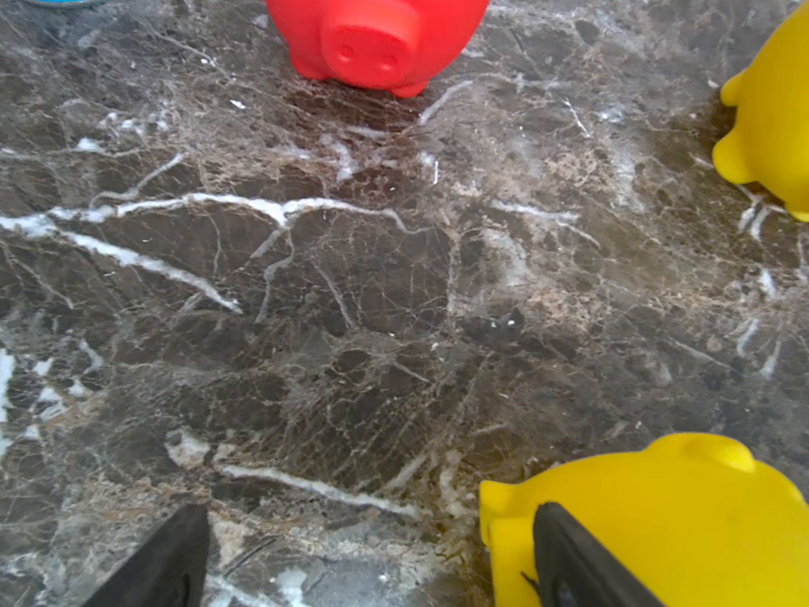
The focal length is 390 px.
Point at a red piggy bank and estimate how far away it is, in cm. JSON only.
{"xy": [374, 21], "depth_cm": 13.6}
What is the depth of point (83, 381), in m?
0.15
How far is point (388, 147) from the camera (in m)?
0.20
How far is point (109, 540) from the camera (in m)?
0.14
